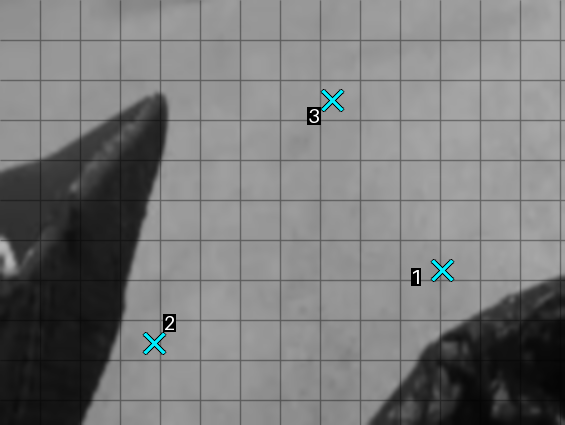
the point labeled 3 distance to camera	35.6 in
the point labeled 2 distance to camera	27.9 in
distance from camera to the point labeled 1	25.8 in
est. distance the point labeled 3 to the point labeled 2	14.1 in
